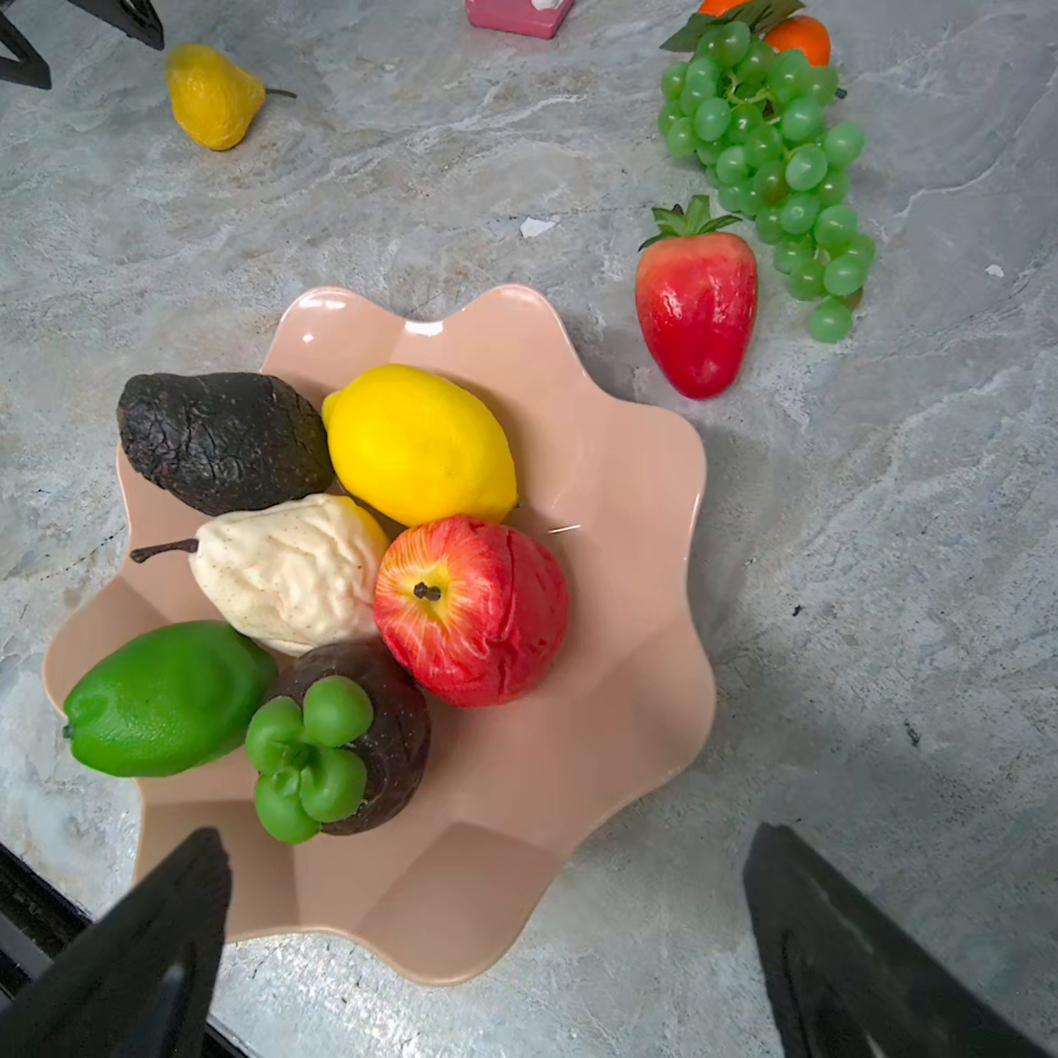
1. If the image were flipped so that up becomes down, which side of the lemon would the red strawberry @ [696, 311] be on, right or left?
right
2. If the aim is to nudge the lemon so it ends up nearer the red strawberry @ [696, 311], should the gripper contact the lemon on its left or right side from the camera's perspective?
left
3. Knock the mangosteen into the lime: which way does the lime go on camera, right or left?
left
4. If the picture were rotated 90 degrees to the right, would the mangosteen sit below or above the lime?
below
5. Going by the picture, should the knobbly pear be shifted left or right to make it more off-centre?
left
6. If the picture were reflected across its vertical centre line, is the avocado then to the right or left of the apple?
right
